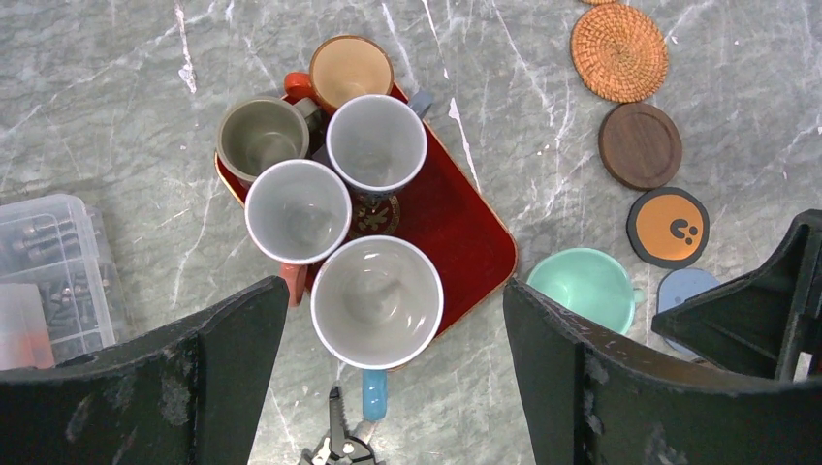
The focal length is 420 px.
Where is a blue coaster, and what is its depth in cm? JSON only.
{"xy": [689, 281], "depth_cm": 41.0}
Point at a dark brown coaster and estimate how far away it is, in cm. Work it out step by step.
Position in the image: (641, 142)
Edges: (608, 115), (672, 178)
Size in pixels = sqrt((672 - 608)**2 + (178 - 115)**2) = 90 px
Real size ~ 8.9 cm
Depth = focal length * real size / size in pixels = 420 * 8.9 / 90 = 41.5 cm
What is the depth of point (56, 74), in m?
0.34
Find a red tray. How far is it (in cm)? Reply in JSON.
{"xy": [437, 215], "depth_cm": 37.8}
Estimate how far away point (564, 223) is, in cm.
39.9
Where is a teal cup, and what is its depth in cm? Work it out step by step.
Position in the image: (578, 276)
Edges: (545, 259), (634, 306)
Size in pixels = sqrt((634 - 545)**2 + (306 - 259)**2) = 101 px
Real size ~ 7.9 cm
Depth = focal length * real size / size in pixels = 420 * 7.9 / 101 = 32.9 cm
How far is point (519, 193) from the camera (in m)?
0.40
